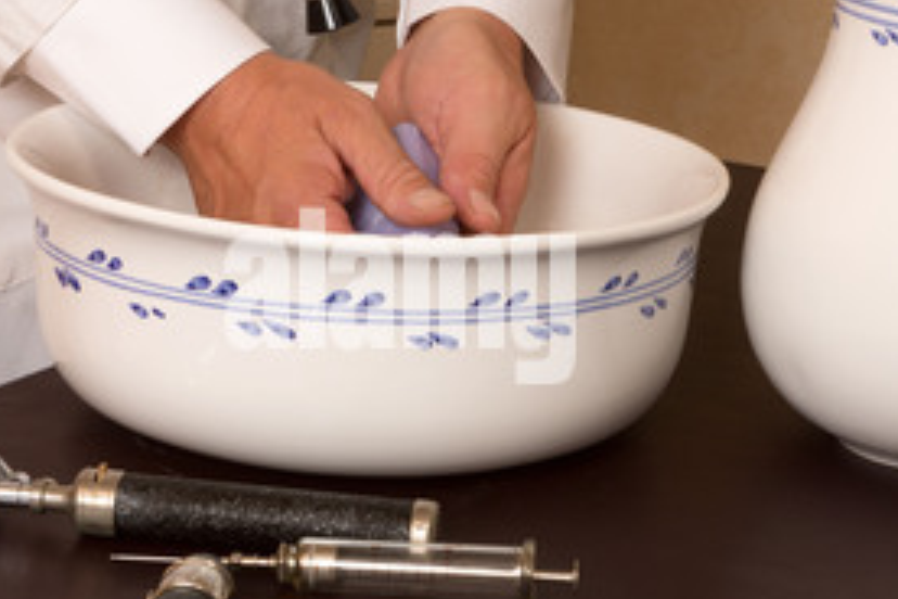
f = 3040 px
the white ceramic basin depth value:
1.29 m.
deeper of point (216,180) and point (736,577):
Point (216,180).
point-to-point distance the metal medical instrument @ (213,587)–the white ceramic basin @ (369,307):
0.16 m.
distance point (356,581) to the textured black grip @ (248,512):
0.06 m.
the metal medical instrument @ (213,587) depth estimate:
1.19 m.
